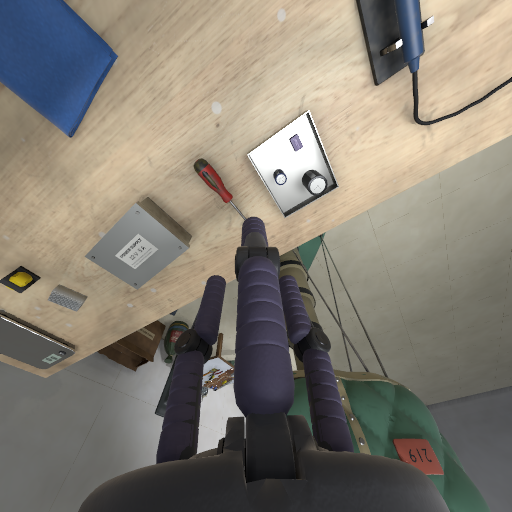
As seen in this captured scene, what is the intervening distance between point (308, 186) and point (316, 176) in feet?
0.057

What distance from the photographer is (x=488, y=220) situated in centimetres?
129.4

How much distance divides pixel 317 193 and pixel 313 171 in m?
0.039

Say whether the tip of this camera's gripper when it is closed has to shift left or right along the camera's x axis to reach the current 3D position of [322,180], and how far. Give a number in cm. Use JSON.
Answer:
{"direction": "right", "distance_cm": 10.0}

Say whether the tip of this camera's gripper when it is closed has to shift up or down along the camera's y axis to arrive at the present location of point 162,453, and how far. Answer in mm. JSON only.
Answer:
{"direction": "down", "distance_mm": 54}

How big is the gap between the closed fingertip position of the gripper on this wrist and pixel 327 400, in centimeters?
7.4

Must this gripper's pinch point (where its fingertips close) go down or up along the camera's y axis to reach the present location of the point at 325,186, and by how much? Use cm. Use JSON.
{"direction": "up", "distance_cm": 11.7}

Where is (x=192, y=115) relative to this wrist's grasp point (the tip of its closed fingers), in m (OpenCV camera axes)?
(-0.088, -0.211, 0.154)

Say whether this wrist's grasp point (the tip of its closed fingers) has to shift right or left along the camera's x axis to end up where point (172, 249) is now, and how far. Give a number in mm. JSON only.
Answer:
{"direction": "left", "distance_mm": 146}

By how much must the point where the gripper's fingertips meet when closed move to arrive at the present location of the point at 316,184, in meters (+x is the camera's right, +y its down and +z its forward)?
(0.092, -0.120, 0.170)

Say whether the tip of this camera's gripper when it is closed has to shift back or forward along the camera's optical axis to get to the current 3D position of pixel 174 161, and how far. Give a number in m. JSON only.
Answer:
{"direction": "forward", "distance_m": 0.186}

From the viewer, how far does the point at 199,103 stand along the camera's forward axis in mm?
277

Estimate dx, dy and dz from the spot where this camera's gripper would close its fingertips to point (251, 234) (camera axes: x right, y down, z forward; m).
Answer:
(0.000, -0.023, -0.033)

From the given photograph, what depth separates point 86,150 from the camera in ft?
0.997

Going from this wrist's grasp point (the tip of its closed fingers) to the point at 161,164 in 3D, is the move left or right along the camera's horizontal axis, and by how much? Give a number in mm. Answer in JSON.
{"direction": "left", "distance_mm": 148}

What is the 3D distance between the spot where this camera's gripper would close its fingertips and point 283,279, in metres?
0.025

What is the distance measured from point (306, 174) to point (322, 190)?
40mm

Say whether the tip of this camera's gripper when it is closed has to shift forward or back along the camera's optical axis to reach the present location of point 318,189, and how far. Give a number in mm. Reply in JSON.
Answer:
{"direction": "forward", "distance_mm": 174}

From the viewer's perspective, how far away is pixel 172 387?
0.086 m

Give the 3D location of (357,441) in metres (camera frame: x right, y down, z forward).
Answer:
(0.161, 0.294, 0.318)
